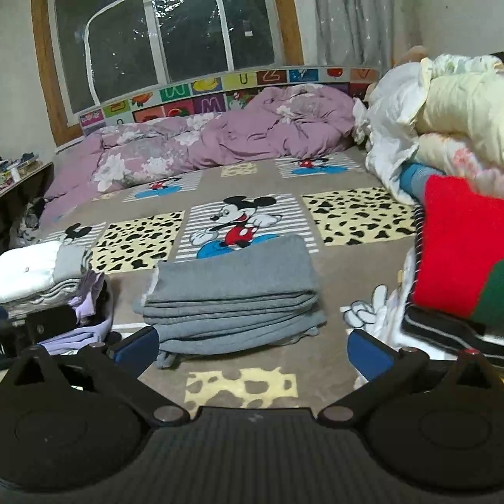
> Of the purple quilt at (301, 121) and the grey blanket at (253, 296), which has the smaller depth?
It looks like the grey blanket is nearer.
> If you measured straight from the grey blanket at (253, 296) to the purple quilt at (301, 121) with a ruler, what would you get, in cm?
99.7 cm
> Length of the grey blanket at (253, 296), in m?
About 0.230 m.
